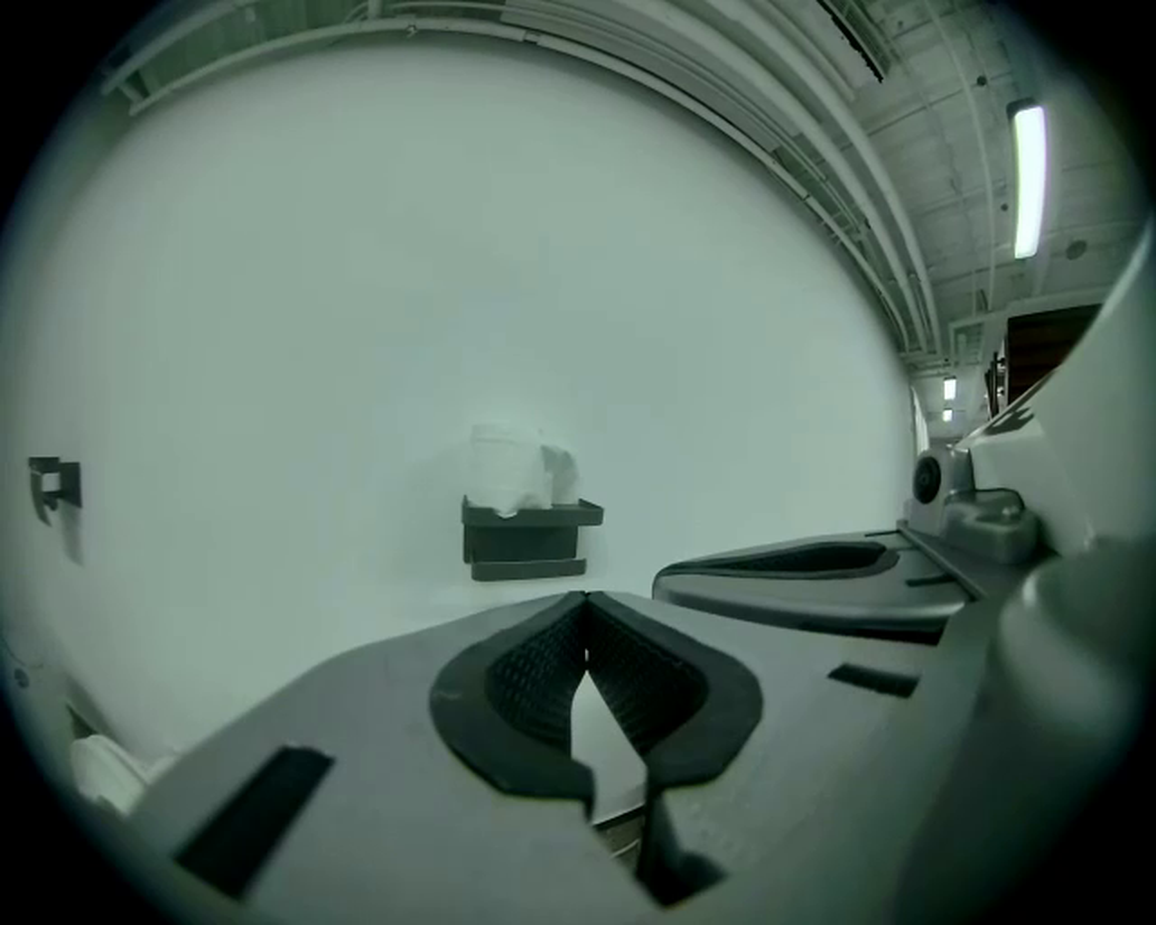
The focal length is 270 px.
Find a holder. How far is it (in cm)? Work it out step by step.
Location: (528, 541)
Edges: (462, 539), (578, 540)
Size in pixels = sqrt((578 - 462)^2 + (540 - 539)^2) = 116 px
Actual size: about 17.3 cm
Depth = focal length * actual size / size in pixels = 270 * 17.3 / 116 = 40.3 cm
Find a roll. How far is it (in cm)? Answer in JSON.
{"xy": [515, 468], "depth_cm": 28.5}
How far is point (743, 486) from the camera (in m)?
0.580
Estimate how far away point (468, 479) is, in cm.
36.4
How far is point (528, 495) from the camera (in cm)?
29.4
